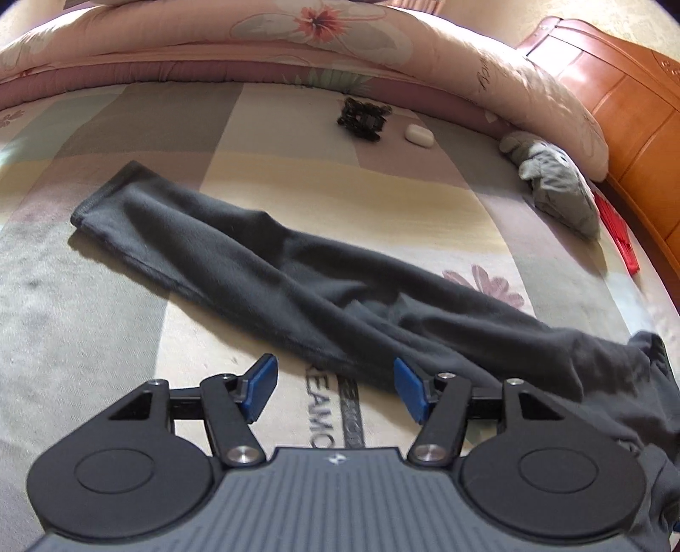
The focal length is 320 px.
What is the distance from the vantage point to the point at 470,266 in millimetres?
308

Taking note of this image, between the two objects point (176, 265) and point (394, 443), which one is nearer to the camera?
point (394, 443)

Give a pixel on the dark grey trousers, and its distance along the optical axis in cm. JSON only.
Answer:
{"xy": [264, 272], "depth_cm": 21.6}

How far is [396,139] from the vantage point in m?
0.452

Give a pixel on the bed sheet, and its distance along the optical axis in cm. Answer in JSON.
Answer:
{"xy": [128, 340], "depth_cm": 17.7}

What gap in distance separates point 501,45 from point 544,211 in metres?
0.527

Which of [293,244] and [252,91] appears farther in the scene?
[252,91]

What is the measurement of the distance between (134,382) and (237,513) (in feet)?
0.542

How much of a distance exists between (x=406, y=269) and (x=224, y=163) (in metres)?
0.224

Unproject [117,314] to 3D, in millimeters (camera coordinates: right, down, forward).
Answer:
(-155, 19, 185)

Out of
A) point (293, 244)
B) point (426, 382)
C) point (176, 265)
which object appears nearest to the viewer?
point (426, 382)

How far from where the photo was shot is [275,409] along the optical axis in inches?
7.09

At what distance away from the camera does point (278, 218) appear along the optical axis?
10.99 inches

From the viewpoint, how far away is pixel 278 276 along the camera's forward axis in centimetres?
21.9

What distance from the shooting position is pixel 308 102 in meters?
0.464

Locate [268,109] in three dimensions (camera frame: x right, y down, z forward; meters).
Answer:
(-0.103, -0.268, 0.418)

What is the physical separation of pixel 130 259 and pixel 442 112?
620 mm

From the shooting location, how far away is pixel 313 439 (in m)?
0.174

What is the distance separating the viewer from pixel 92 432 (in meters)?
0.054
